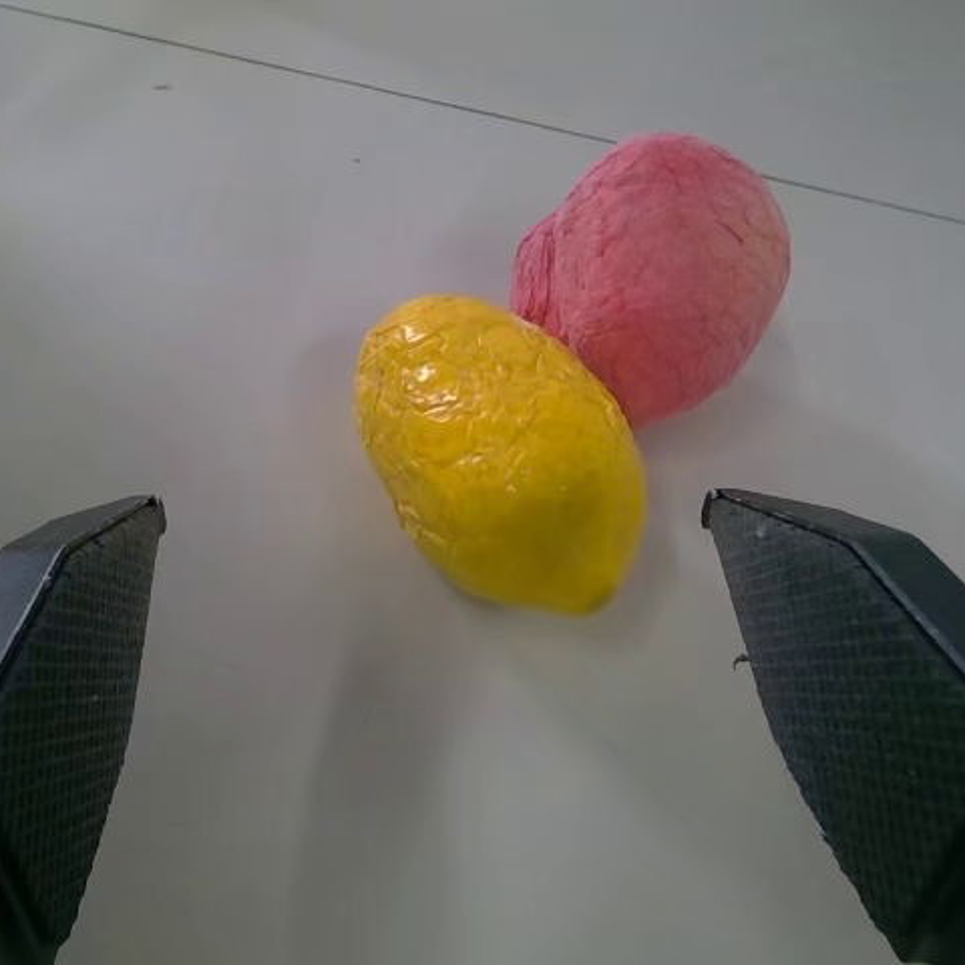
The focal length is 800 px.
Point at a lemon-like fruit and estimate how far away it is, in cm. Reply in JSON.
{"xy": [503, 453], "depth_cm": 13.2}
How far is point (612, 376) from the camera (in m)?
0.17
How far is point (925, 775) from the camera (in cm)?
6.3
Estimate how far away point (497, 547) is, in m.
0.14
